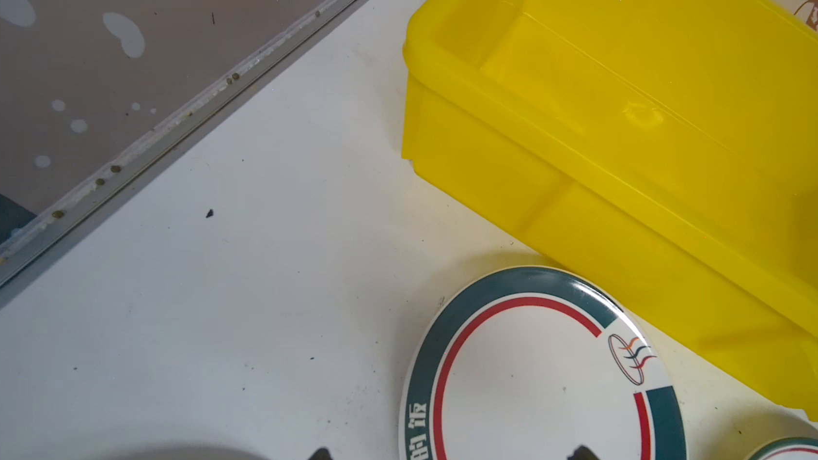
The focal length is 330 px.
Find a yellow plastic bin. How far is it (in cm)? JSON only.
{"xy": [665, 136], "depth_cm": 31.7}
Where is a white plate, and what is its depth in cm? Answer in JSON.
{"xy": [539, 374], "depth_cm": 21.5}
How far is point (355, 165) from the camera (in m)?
0.233
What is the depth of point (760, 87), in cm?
30.0
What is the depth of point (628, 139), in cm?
30.3
